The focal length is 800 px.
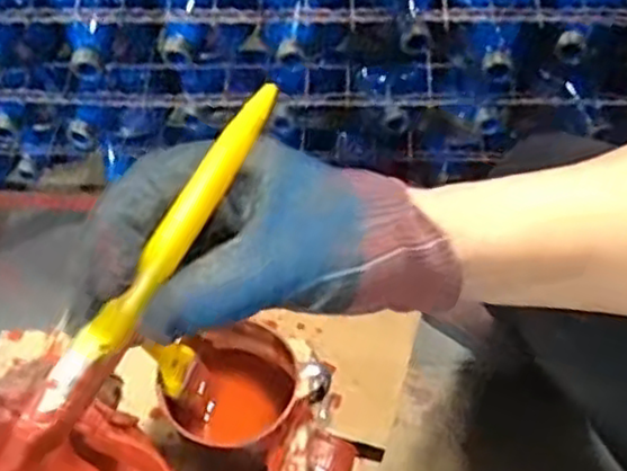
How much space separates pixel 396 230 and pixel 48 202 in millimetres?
668

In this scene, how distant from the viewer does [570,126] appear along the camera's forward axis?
2.379ft

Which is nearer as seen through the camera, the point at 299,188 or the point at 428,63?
the point at 299,188

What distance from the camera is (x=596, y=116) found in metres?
0.708

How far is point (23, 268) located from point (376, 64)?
50.9 centimetres

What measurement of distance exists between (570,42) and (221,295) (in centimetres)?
46.3

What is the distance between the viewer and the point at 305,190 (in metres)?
0.307

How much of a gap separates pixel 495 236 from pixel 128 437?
275mm

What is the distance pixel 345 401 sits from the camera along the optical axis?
83.0cm

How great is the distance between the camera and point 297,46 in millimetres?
649

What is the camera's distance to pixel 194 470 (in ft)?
1.888

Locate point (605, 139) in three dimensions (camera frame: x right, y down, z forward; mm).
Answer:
(271, -89, 734)

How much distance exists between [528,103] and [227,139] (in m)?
0.470

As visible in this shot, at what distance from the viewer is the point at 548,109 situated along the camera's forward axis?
0.709m

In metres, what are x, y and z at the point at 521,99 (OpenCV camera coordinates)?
(0.182, -0.118, 0.692)

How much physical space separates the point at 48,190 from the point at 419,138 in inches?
16.23

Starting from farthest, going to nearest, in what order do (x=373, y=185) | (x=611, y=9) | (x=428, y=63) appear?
(x=428, y=63) > (x=611, y=9) > (x=373, y=185)

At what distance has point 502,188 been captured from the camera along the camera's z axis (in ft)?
1.171

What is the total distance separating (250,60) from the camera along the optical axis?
29.23 inches

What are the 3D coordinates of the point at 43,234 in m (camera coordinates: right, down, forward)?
(-0.327, 0.000, 0.980)

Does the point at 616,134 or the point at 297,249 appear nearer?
the point at 297,249

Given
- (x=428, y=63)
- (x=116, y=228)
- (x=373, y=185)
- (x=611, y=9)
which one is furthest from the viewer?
(x=428, y=63)

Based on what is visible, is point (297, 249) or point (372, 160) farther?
point (372, 160)
